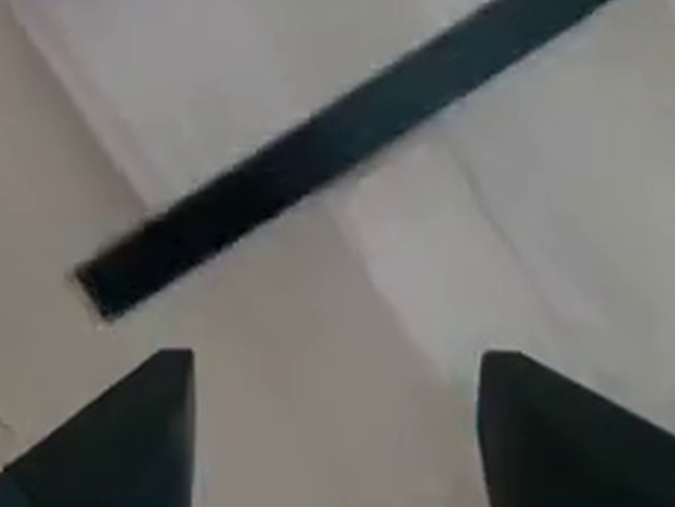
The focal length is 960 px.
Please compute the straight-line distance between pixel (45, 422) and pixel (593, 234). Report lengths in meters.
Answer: 0.207 m
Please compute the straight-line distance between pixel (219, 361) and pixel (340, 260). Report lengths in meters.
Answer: 0.056 m
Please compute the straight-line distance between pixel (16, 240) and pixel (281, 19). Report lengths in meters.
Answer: 0.124 m
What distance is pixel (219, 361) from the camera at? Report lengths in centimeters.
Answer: 34.1 cm
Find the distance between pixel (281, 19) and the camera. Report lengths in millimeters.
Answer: 283 mm
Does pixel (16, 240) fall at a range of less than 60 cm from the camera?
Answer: yep
